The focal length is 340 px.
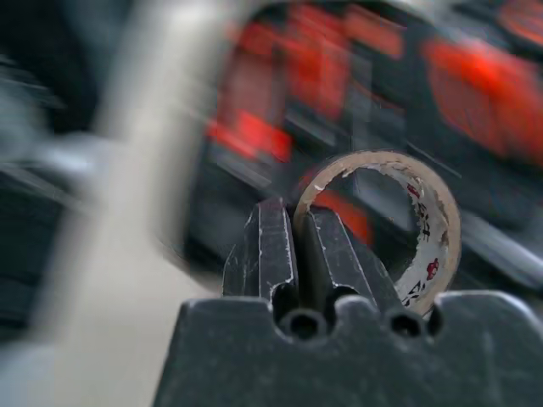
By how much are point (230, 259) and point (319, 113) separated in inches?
6.72

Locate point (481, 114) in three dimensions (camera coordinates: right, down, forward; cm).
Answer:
(13.4, -5.5, 20.9)

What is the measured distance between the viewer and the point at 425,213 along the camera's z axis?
0.10m

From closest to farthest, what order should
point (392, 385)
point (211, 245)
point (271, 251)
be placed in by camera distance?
point (392, 385)
point (271, 251)
point (211, 245)

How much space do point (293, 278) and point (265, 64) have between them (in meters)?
0.22

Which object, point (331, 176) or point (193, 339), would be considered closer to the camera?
point (193, 339)

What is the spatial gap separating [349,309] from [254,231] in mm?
30

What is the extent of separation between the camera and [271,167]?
0.21 m

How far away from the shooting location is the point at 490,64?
230 millimetres

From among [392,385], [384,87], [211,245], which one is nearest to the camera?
[392,385]

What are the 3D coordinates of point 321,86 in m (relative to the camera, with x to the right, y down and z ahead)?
(0.039, -0.082, 0.237)

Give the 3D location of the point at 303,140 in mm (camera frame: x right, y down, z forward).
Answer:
(23, -40, 217)

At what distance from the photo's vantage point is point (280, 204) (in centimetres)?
9.0

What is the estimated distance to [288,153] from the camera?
21.3 cm

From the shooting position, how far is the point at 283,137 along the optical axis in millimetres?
219

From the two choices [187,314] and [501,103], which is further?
[501,103]

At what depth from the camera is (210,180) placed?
0.675 ft

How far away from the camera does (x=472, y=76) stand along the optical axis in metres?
0.23

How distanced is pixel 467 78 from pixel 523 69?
3.8 centimetres

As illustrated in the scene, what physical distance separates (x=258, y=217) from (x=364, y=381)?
1.82 inches

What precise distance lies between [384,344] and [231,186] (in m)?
0.17

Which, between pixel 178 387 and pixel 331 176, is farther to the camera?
pixel 331 176

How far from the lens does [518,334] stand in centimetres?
4.7
